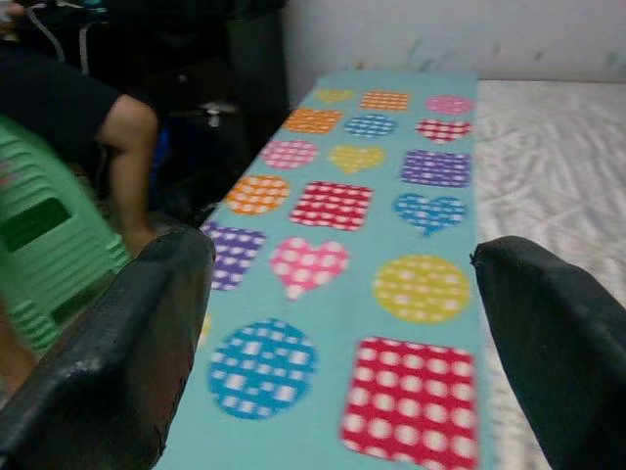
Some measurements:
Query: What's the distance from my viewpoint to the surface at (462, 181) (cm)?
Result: 77.2
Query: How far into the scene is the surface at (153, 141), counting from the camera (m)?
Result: 1.060
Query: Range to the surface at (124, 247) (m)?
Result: 1.129
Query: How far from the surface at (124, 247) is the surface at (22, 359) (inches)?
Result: 14.2
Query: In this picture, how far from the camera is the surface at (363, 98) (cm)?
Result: 111.7
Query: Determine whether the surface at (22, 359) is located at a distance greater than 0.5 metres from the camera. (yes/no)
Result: Yes
